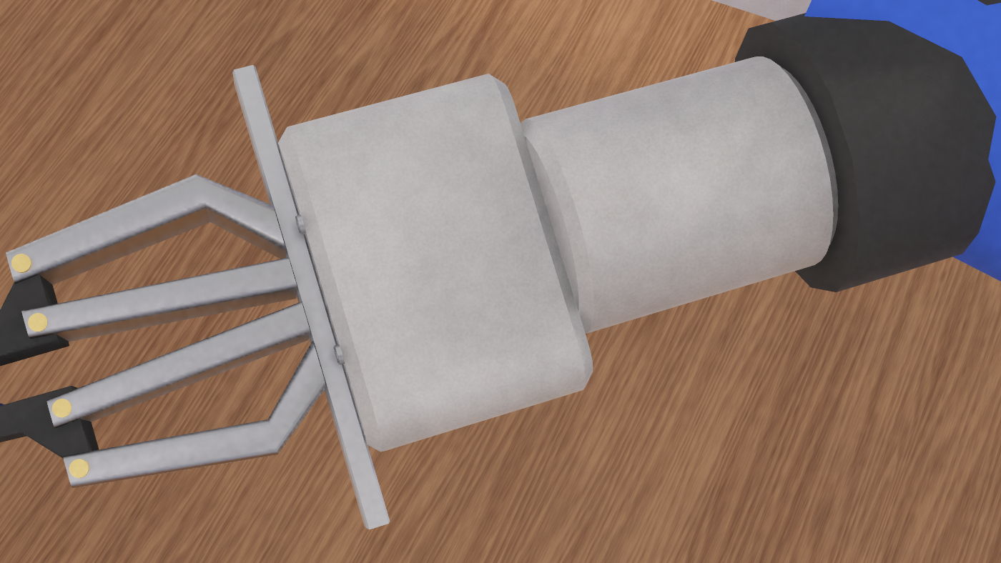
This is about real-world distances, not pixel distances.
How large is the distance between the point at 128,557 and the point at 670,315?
1.655ft

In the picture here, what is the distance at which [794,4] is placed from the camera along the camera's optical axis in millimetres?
614

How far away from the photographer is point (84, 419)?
0.366 meters

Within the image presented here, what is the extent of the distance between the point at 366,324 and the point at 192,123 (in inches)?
44.44

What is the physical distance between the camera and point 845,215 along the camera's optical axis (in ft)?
1.255

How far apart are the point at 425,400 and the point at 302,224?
0.053 metres

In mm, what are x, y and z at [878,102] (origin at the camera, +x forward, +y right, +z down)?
(372, 94, -45)

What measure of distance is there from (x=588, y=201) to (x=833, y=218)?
0.217 ft

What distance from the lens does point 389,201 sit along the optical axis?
374 millimetres

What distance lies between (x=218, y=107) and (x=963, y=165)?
1164 millimetres

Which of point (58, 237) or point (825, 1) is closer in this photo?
point (58, 237)

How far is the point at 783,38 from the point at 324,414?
0.932 m

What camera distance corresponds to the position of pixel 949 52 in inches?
14.87

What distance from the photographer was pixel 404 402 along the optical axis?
14.51 inches

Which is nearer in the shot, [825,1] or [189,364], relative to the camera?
[189,364]

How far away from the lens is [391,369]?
36.9cm

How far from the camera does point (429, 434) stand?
0.376 meters

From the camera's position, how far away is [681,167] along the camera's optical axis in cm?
37.1

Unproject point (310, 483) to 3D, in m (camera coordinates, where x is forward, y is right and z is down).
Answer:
(1.241, -0.158, 0.168)

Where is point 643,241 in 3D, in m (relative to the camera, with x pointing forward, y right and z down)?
(0.370, 0.035, -0.010)
